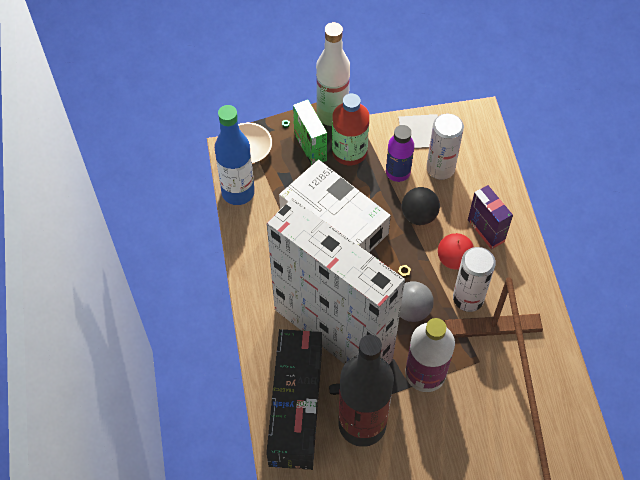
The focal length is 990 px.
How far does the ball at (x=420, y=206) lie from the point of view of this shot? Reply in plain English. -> The ball at (x=420, y=206) sits 1.70 meters from the camera.
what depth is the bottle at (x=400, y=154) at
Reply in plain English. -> The scene depth at the bottle at (x=400, y=154) is 1.73 meters.
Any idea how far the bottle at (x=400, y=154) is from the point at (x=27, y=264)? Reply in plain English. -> The bottle at (x=400, y=154) and the point at (x=27, y=264) are 0.73 meters apart.
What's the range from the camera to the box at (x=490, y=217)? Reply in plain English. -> The distance from the camera to the box at (x=490, y=217) comes out to 1.67 meters.
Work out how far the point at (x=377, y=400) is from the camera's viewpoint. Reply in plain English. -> The point at (x=377, y=400) sits 1.39 meters from the camera.
